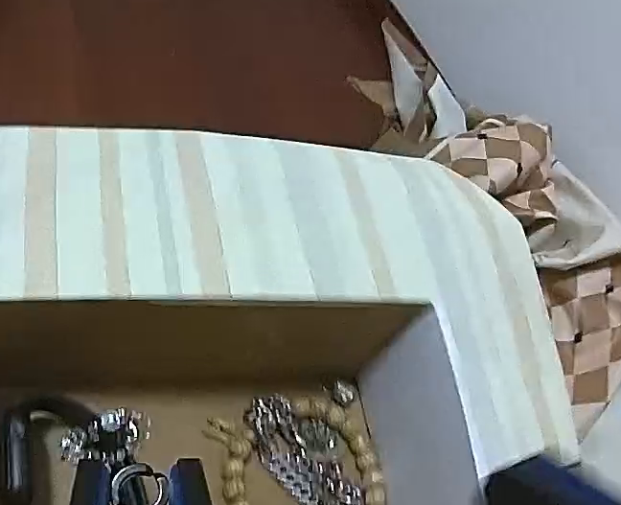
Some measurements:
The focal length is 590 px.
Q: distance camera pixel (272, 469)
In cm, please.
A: Depth: 23.7 cm.
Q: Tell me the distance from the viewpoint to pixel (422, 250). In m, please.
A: About 0.344 m.
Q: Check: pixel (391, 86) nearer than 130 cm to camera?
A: Yes
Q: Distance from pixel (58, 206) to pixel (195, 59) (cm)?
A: Estimated: 90.1 cm.
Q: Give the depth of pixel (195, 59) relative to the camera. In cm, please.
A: I'd estimate 109.7 cm.
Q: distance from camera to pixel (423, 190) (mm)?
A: Around 370 mm.
